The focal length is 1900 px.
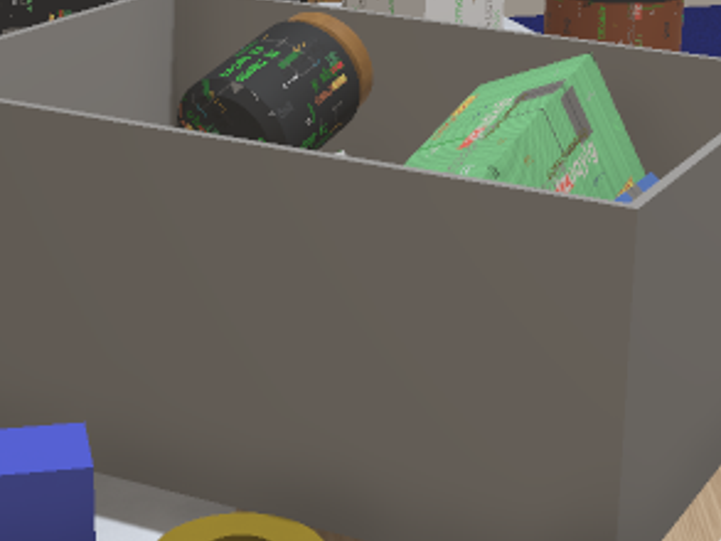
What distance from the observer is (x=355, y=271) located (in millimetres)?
787

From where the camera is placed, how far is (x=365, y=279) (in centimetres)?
78.6

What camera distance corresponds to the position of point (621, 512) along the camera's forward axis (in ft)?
2.512

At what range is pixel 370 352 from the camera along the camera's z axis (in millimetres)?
795

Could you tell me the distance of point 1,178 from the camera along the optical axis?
861 mm

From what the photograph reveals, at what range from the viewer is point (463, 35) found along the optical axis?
1.015m

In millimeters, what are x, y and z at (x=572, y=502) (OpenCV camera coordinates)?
(86, 95, 771)

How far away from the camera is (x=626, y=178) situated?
93.9 cm

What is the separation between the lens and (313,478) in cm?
82.9

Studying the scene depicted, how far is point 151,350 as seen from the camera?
850 millimetres

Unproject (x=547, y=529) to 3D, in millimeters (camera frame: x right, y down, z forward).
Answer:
(77, 107, 780)
